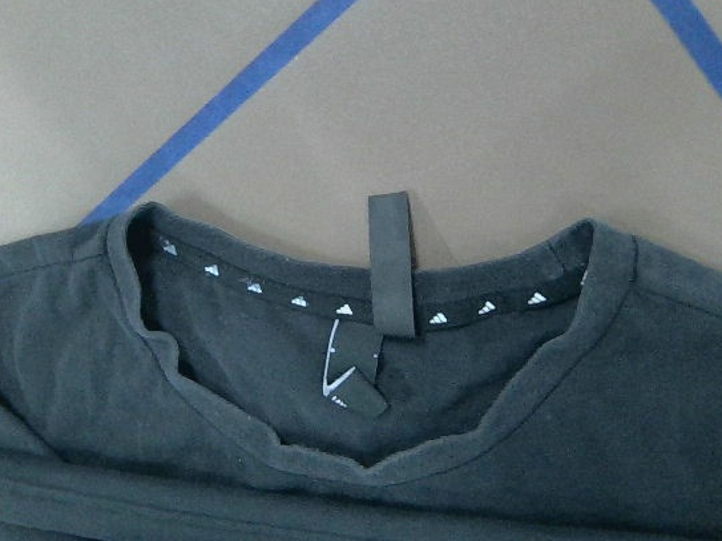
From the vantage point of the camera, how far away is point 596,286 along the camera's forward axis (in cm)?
22.6

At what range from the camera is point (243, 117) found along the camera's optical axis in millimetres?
247

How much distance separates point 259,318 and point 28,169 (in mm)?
125

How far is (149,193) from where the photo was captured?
0.863ft

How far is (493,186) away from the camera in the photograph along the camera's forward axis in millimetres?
232

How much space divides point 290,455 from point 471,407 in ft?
0.272

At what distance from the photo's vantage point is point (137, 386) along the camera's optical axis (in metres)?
0.286

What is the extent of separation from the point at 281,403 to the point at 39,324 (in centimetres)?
12.2

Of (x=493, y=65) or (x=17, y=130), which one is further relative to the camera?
(x=17, y=130)

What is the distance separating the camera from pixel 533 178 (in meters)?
0.229

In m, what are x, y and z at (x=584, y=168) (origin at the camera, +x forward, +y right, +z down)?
(0.224, 0.081, -0.037)

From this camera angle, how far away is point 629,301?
228 mm

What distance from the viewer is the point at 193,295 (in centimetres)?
26.9

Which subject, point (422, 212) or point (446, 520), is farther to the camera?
point (446, 520)

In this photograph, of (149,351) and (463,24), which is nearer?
(463,24)

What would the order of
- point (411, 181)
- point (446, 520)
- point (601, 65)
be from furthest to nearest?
point (446, 520), point (411, 181), point (601, 65)

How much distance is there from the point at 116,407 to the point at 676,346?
0.794 ft

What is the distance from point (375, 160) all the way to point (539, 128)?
0.203 ft

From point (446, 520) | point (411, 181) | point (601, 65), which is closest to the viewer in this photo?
point (601, 65)

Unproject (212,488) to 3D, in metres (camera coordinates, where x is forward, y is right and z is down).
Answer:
(0.286, -0.069, 0.100)

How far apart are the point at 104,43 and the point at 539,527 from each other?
26.7 cm

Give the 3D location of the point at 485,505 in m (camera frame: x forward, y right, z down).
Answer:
(0.259, 0.052, 0.098)

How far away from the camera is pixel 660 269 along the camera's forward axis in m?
0.221
